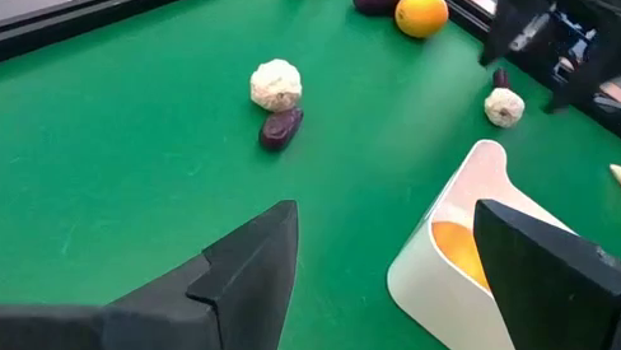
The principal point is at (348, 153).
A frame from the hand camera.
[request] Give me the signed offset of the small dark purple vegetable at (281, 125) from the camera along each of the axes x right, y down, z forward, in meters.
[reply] -0.056, -0.023, 0.346
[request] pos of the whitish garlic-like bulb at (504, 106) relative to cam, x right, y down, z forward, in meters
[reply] 0.183, -0.055, 0.482
